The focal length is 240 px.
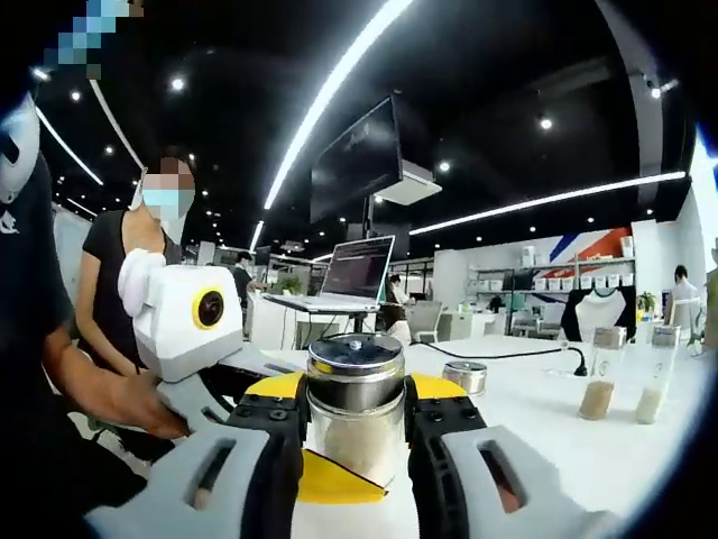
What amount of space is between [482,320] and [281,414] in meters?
3.712

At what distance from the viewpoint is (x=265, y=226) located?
604.1 centimetres

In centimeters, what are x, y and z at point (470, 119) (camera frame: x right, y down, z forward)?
(136.6, -178.4, 218.7)

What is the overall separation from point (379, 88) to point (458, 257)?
4.599 m

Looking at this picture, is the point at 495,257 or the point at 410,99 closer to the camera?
the point at 410,99

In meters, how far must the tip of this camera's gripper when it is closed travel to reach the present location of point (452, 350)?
0.629

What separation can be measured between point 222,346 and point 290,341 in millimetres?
1958

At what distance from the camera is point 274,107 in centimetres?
235.3

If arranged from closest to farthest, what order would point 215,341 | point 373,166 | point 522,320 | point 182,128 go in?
1. point 215,341
2. point 373,166
3. point 182,128
4. point 522,320

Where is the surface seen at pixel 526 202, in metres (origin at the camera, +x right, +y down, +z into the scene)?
(2.702, -1.050, 2.953)

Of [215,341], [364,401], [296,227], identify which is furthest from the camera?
[296,227]

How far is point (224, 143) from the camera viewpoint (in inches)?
118.30

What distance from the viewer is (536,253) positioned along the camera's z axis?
418.3 centimetres

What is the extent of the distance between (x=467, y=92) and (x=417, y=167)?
1305 millimetres

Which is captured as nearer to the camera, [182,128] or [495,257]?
[182,128]

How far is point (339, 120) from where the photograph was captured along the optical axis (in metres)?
2.632

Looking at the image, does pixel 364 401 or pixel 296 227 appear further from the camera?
pixel 296 227

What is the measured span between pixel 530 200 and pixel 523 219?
1.548 metres

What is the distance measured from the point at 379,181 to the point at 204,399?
0.714 m

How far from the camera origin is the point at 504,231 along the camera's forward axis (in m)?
4.795

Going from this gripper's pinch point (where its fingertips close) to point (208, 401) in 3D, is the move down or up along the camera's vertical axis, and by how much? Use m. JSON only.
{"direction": "down", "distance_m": 0.018}

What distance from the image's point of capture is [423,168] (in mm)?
3023

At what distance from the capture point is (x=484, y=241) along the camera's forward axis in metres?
5.234

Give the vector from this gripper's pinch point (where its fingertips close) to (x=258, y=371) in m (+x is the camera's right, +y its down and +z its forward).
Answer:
(-0.077, 0.014, 0.013)

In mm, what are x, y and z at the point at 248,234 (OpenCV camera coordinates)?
(-3025, -976, 6149)

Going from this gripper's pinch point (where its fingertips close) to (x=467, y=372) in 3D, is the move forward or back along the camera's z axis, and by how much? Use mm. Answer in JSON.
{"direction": "forward", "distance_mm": 51}

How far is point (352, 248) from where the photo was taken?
93.4cm
